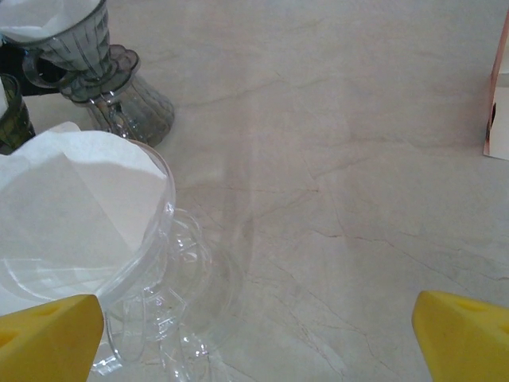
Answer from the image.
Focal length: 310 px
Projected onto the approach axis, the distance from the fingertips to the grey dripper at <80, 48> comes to 25.4 centimeters.
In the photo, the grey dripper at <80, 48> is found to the left of the gripper.
